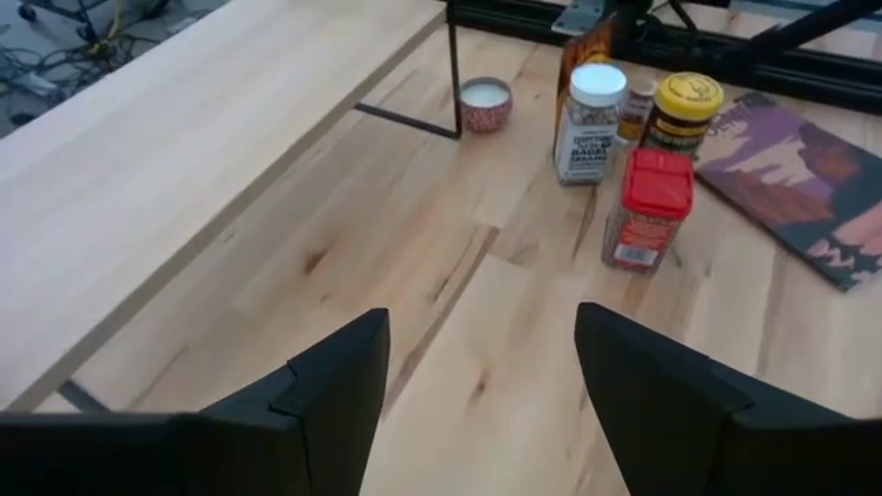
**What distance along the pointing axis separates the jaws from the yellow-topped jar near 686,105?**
26 cm

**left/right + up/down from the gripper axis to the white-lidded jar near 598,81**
11 cm to the right and 6 cm up

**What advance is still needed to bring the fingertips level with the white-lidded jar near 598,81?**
29 cm

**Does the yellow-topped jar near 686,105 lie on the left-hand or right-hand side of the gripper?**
right

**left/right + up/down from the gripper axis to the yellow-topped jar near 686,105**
17 cm to the right and 5 cm up

